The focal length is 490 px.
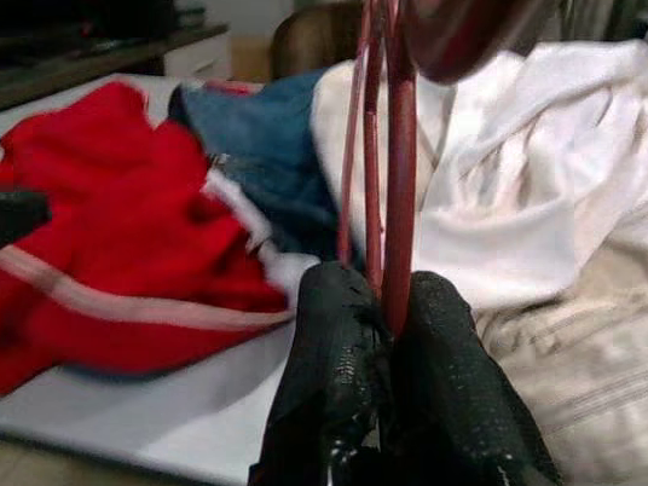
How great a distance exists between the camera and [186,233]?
28.0cm

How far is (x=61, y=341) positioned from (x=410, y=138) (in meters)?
0.25

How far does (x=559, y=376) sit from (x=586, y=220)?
10.0 centimetres

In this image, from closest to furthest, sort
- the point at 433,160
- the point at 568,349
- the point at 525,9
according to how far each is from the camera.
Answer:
1. the point at 525,9
2. the point at 568,349
3. the point at 433,160

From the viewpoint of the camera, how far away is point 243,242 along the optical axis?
11.91 inches

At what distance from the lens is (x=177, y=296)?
10.54 inches

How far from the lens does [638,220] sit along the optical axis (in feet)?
0.86

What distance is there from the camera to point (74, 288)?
10.03 inches

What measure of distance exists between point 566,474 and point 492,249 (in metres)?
0.11

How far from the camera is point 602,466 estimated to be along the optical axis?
18.1 cm

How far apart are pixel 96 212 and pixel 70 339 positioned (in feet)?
0.23

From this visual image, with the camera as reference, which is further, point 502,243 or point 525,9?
point 502,243

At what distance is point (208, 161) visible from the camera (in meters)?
0.36

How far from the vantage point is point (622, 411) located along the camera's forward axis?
18.1cm

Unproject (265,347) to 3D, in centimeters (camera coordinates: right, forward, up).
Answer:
(-3.5, 29.4, -6.3)

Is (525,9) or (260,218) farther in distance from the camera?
(260,218)

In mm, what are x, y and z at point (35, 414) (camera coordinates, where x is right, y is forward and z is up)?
(-151, 261, -89)

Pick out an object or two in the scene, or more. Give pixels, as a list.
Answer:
- wire (393, 178)
